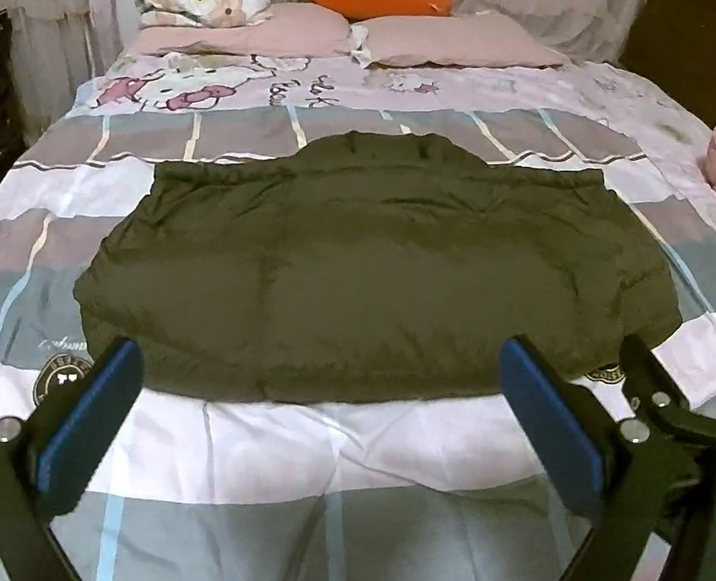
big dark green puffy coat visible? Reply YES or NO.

YES

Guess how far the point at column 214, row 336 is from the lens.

about 326 mm

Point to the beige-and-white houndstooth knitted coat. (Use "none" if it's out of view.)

none

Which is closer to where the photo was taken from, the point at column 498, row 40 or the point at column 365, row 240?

the point at column 365, row 240

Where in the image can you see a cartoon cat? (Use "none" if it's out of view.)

column 192, row 84

